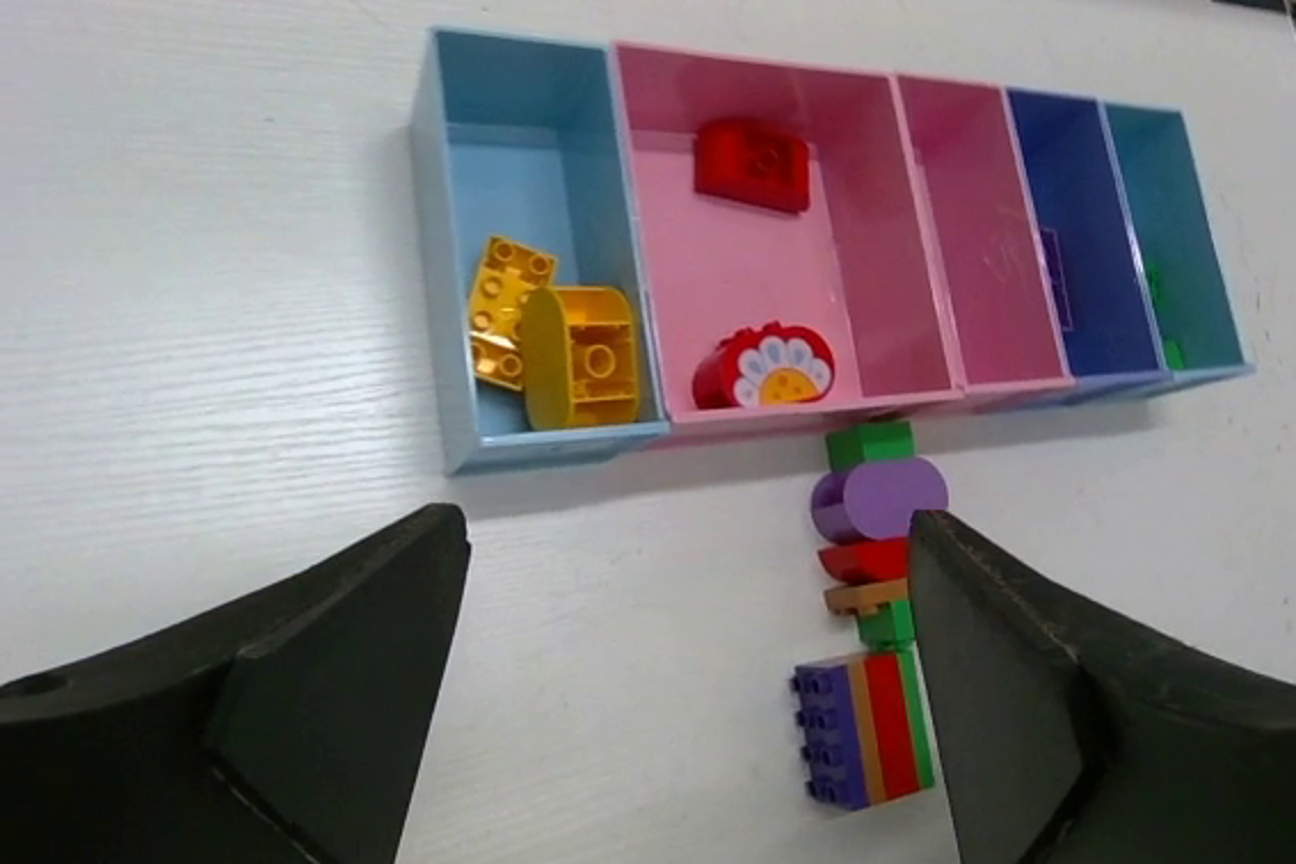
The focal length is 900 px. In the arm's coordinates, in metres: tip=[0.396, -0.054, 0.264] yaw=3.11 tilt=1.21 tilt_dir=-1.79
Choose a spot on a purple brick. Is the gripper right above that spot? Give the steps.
Purple brick: at (872, 499)
Where the gripper would land: (431, 620)
Offset right in the image ≈ 0.196 m
Offset up in the image ≈ 0.062 m
Image right, in the arm's axes = (cos(yaw), sin(yaw)) = (cos(3.11), sin(3.11)) = (-1.000, 0.032)
Image up, in the arm's axes = (-sin(yaw), cos(yaw)) = (-0.032, -1.000)
Move = offset right × image right + offset up × image up = 0.196 × (-1.000, 0.032) + 0.062 × (-0.032, -1.000) = (-0.198, -0.056) m
Goal = tip + move = (0.396, -0.054) + (-0.198, -0.056) = (0.198, -0.110) m
Length of the move = √((-0.198)² + (-0.056)²) = 0.206 m
Lined up (within 0.02 m)? 0.206 ≥ 0.02, so no
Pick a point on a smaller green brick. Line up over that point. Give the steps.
Smaller green brick: at (865, 442)
Where the gripper would land: (431, 620)
Offset right in the image ≈ 0.193 m
Offset up in the image ≈ 0.090 m
Image right, in the arm's axes = (cos(yaw), sin(yaw)) = (cos(3.11), sin(3.11)) = (-1.000, 0.032)
Image up, in the arm's axes = (-sin(yaw), cos(yaw)) = (-0.032, -1.000)
Move = offset right × image right + offset up × image up = 0.193 × (-1.000, 0.032) + 0.090 × (-0.032, -1.000) = (-0.196, -0.084) m
Goal = tip + move = (0.396, -0.054) + (-0.196, -0.084) = (0.200, -0.138) m
Length of the move = √((-0.196)² + (-0.084)²) = 0.213 m
Lined up to begin with (within 0.02 m)? 0.213 ≥ 0.02, so no
